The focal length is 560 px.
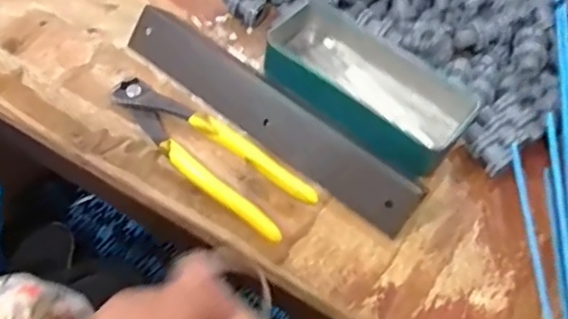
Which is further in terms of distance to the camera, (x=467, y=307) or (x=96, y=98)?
(x=96, y=98)

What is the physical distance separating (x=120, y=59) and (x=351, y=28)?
0.19 meters

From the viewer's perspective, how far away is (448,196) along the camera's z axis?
15.75 inches

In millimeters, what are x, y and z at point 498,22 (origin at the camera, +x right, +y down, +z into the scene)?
(169, -109, 454)

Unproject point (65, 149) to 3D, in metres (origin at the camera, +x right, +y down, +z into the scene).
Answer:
(-0.153, -0.007, 0.387)

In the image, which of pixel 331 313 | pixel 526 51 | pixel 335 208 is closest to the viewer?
pixel 331 313

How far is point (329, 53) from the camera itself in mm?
465

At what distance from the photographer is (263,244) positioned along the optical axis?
0.36 meters

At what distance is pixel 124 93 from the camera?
402mm

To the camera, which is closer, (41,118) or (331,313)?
(331,313)

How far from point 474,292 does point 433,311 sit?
3.1 centimetres

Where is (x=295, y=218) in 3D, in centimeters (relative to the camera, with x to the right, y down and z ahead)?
(0.7, 3.9, 37.6)

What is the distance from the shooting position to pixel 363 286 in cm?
35.7

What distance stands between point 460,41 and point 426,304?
0.22 metres

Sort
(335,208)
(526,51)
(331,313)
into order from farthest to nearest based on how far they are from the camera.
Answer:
(526,51) → (335,208) → (331,313)

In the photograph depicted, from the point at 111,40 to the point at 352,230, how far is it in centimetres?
24.4

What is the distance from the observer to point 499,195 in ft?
1.33

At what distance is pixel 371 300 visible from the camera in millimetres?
352

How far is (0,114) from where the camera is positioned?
0.40m

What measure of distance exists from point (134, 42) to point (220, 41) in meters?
0.07

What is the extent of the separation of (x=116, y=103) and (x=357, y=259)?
7.94 inches

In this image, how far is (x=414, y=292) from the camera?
0.36 metres

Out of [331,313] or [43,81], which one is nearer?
[331,313]
